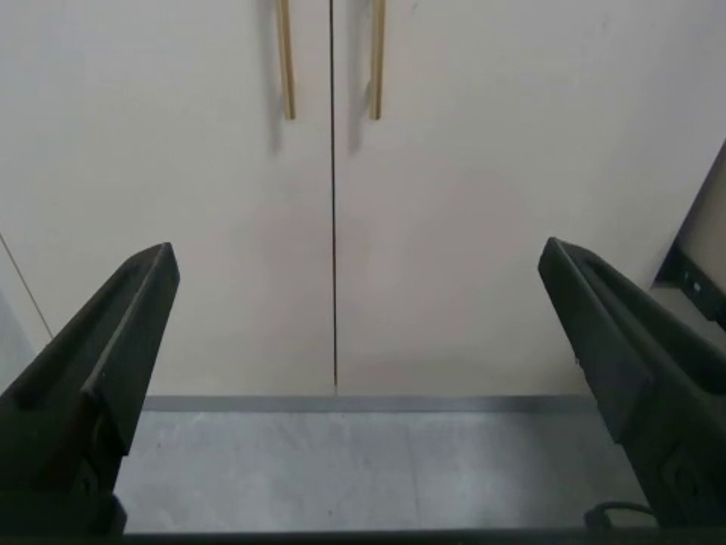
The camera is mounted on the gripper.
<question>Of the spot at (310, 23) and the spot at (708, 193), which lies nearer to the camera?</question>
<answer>spot at (310, 23)</answer>
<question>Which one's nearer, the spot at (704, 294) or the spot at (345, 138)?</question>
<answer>spot at (345, 138)</answer>
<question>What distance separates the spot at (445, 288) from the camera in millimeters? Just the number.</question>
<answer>653</answer>
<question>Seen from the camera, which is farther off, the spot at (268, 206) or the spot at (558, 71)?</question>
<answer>spot at (268, 206)</answer>
